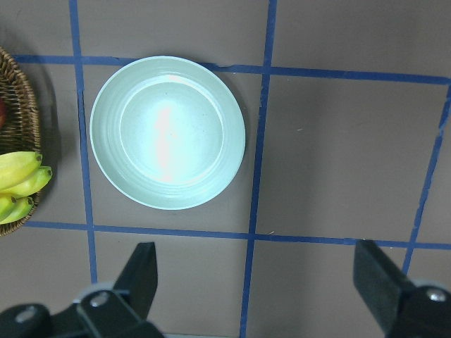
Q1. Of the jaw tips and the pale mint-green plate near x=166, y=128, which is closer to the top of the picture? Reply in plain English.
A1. The pale mint-green plate near x=166, y=128 is closer to the top edge than the jaw tips.

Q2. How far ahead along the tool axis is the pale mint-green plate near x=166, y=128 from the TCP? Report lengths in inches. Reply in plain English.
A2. Projected onto the approach axis, the distance from the fingertips to the pale mint-green plate near x=166, y=128 comes to 11 inches.

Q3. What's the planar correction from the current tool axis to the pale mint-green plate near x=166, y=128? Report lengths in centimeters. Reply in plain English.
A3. To line the gripper up with the pale mint-green plate near x=166, y=128 in its own frame, it should move 10 centimeters to the left and 3 centimeters up.

